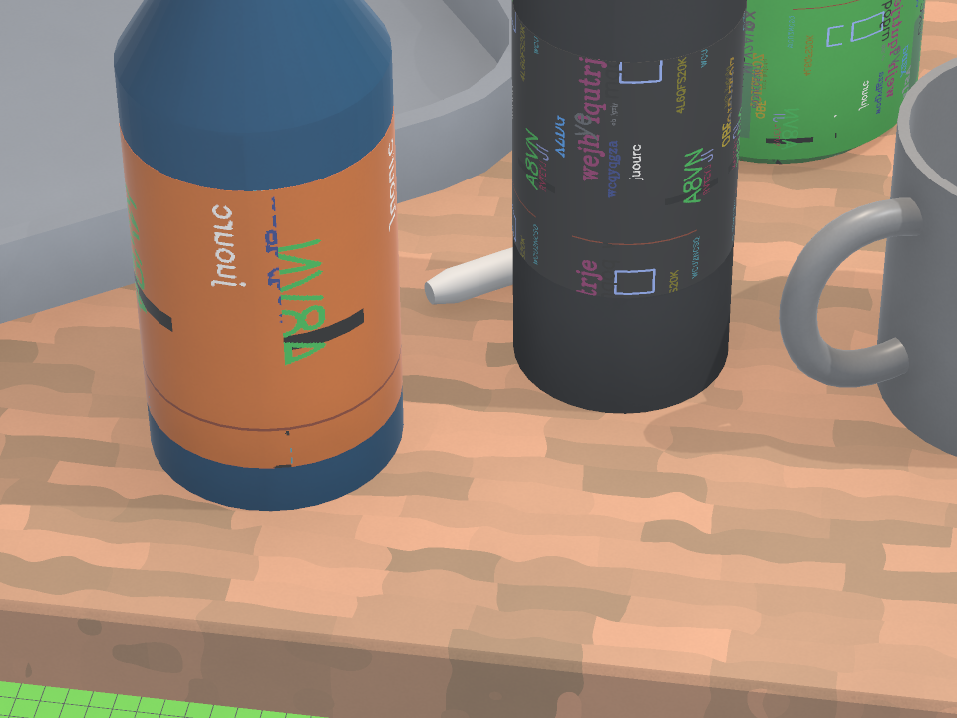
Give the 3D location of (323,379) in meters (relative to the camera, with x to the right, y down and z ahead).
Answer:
(-0.040, 0.005, 0.814)

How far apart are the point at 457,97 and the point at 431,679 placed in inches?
8.12

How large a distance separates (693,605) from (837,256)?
3.79 inches

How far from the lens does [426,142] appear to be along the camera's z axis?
36.72 inches

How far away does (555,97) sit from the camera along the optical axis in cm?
80.9

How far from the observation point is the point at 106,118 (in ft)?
3.19

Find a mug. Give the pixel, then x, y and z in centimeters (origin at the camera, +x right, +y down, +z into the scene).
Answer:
[910,274], at (11.3, -2.2, 83.3)

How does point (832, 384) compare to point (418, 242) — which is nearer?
point (832, 384)

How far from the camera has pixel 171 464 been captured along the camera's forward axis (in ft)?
2.77

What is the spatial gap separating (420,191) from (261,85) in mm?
187

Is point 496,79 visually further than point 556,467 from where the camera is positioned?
Yes

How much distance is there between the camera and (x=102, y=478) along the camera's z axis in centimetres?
84.9

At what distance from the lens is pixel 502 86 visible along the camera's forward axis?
0.94 meters

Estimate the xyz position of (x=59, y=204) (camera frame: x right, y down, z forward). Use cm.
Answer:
(-12.3, -4.5, 93.8)

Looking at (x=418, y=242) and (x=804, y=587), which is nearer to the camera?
(x=804, y=587)

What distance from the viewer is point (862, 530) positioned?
83.0 cm

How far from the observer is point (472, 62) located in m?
0.99

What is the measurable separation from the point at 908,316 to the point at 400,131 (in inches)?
6.67
